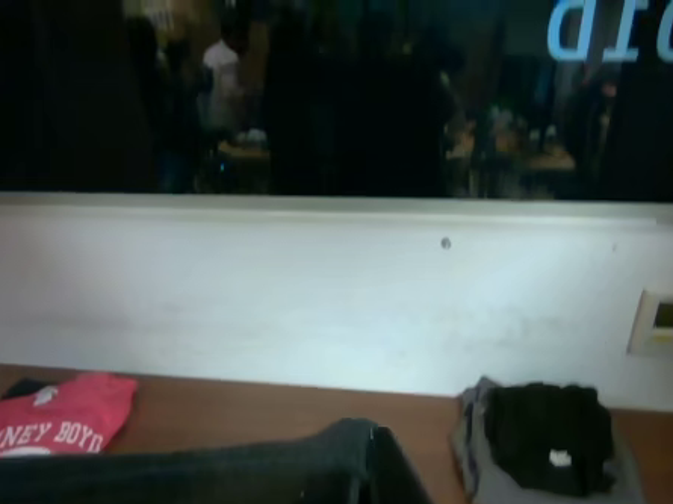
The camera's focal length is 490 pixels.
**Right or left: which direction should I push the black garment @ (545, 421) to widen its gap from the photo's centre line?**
Right.

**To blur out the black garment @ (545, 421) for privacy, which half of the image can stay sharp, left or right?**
Left.

